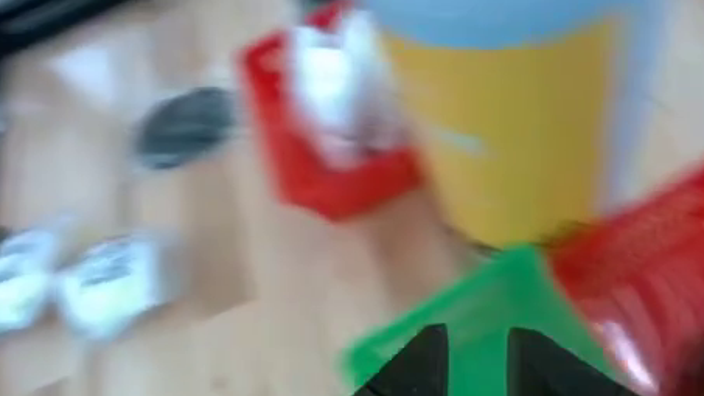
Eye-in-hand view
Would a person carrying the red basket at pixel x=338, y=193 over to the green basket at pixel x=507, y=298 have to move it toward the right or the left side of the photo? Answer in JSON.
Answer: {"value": "right"}
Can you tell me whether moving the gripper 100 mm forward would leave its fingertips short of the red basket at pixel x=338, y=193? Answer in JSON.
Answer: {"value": true}
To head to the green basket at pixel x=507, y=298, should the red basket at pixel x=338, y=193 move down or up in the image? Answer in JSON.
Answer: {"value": "down"}
